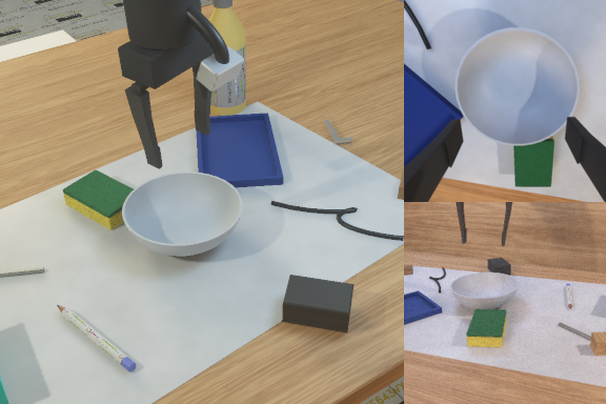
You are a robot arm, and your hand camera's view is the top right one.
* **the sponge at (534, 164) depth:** 0.27 meters
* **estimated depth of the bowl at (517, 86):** 0.25 meters
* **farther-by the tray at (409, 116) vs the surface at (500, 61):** 0.05 meters
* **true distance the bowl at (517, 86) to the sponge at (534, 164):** 0.13 meters
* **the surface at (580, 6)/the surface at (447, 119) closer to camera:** The surface at (580, 6)
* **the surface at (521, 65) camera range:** 0.24 meters
